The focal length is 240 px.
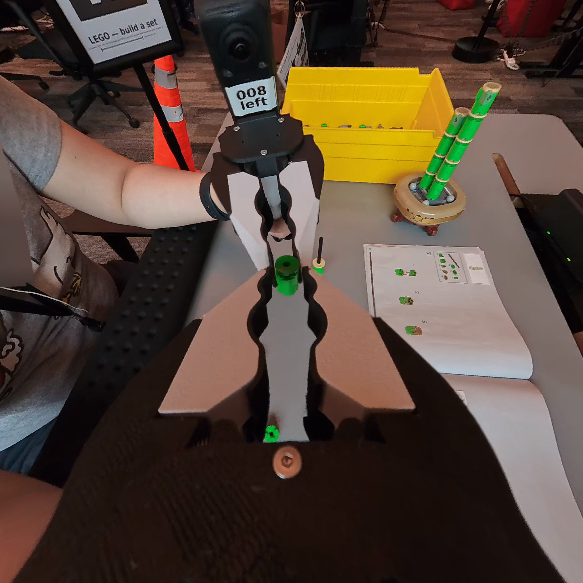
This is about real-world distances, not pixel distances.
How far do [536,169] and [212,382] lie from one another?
2.221 ft

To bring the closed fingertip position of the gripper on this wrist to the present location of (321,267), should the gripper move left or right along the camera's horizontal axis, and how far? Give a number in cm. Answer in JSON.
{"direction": "right", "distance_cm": 4.3}

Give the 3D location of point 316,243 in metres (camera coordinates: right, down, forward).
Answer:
(0.041, -0.079, 0.398)

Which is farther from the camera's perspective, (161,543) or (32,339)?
(32,339)

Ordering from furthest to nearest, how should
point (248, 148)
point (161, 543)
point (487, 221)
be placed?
point (487, 221), point (248, 148), point (161, 543)

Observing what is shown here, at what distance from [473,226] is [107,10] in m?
0.87

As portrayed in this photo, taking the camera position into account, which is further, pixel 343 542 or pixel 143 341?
pixel 143 341

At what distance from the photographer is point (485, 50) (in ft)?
7.06

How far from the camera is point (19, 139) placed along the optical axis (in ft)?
0.94

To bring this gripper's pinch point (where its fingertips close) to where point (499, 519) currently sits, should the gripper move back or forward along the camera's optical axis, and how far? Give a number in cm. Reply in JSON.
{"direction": "back", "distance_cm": 10.8}

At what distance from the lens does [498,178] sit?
0.45m

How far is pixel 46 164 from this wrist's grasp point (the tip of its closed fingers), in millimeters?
378

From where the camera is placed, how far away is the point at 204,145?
1.78m

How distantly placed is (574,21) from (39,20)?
5443mm

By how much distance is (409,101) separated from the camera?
49.8 centimetres

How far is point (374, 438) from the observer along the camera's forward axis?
0.06m

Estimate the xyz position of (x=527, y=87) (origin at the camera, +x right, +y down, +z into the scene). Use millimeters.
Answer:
(1929, -1664, 1996)

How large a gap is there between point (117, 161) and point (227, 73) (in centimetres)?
28.3

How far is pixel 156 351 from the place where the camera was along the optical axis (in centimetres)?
29.4

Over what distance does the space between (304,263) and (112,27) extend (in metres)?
0.81

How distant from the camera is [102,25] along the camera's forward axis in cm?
54.2

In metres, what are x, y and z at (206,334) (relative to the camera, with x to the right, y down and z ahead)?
(-0.030, 0.015, 0.088)

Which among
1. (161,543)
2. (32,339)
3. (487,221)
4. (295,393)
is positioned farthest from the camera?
(487,221)

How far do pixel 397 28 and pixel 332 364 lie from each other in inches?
163.53

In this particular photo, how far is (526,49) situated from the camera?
231.8 cm

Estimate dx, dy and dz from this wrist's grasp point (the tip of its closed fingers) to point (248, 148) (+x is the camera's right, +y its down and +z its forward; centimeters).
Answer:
(-3.4, -10.7, 5.1)

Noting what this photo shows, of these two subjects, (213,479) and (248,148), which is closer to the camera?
(213,479)
